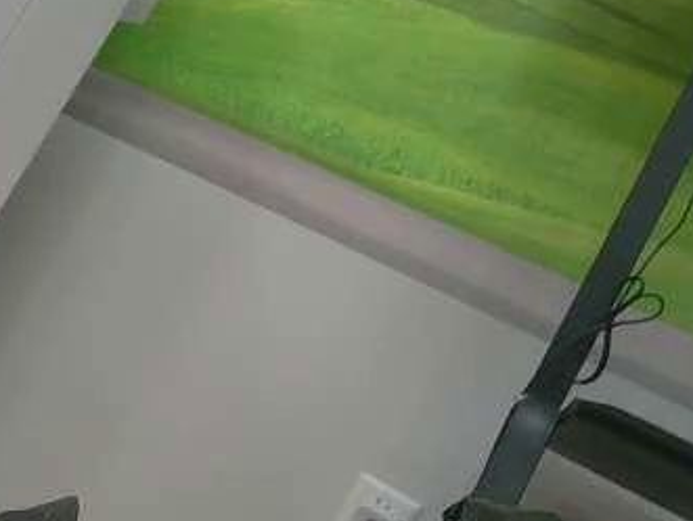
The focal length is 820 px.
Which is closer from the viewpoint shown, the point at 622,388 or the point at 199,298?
the point at 622,388

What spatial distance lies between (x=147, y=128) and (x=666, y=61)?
28.36 inches

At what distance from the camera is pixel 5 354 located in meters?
1.13

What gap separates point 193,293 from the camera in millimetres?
1133

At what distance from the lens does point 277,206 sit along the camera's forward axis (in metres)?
1.16

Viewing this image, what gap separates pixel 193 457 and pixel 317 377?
0.20m

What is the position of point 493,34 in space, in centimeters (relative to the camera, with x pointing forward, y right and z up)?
(120.9, 19.9, 31.4)

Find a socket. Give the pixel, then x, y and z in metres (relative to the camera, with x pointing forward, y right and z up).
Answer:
(379, 505), at (1.023, 0.041, -0.308)

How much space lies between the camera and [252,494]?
104.7 cm

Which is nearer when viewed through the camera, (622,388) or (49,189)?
(622,388)

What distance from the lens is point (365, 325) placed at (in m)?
1.10

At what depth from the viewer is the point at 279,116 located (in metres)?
1.20

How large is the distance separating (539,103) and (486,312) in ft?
0.99

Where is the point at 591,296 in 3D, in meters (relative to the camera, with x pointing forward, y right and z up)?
(0.960, 0.270, -0.042)

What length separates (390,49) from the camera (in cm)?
121.6

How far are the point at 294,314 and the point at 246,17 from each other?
467 millimetres

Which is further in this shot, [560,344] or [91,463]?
[91,463]

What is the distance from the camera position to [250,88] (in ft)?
3.99
